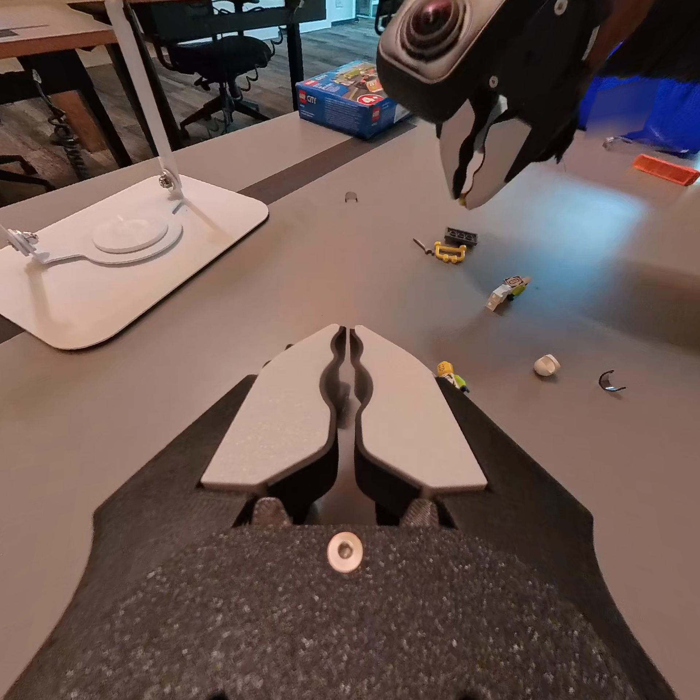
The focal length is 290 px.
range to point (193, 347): 213 millimeters
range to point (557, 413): 191 millimeters
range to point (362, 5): 4661 millimeters
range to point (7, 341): 210 millimeters
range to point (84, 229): 281 millimeters
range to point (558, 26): 142 millimeters
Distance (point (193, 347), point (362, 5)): 7057 millimeters
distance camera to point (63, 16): 1079 millimeters
